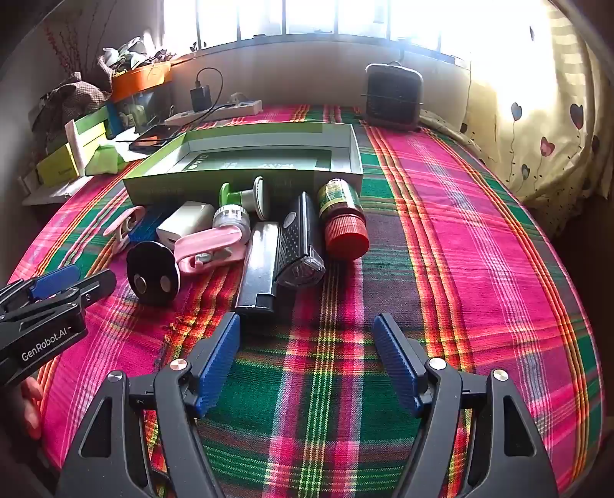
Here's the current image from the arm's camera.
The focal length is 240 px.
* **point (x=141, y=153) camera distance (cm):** 31.9
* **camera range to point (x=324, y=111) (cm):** 47.8
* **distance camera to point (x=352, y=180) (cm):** 17.2
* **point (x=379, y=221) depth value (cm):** 18.4
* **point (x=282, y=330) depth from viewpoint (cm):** 12.1
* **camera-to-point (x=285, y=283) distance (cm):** 13.4
